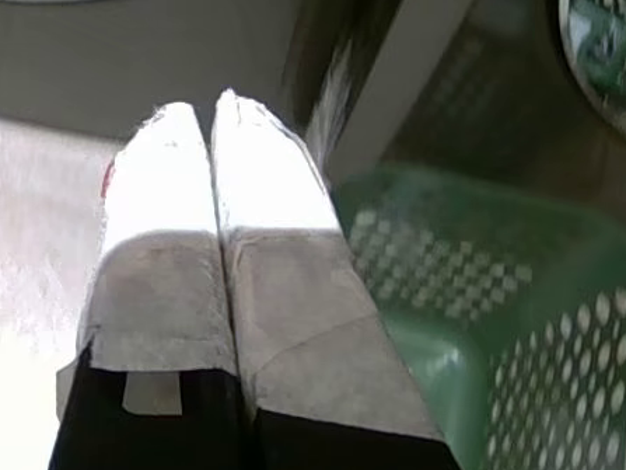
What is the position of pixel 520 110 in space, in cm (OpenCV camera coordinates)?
(16.8, -10.6, 79.6)

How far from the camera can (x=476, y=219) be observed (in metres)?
0.810

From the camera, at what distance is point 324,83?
913 mm

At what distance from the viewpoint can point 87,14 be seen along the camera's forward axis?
2.564 feet

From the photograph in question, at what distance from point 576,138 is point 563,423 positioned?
24.5cm

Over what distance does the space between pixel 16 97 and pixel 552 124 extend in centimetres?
55.3

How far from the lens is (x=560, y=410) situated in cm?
85.7

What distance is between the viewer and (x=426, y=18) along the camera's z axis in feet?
2.367

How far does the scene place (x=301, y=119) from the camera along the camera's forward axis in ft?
3.128

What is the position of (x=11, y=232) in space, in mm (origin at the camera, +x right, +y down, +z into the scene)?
(-342, -2, 988)

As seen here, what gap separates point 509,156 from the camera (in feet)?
2.876

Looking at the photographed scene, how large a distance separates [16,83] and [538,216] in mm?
536

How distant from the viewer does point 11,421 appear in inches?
36.41

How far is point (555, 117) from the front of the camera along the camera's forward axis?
796 millimetres

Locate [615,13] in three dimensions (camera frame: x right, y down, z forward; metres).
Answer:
(0.193, -0.146, 0.628)
